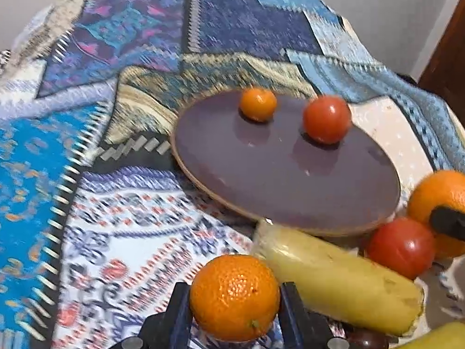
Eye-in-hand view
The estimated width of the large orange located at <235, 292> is 34 mm.
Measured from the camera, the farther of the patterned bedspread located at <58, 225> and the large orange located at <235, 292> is the patterned bedspread.
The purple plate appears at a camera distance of 221 mm.
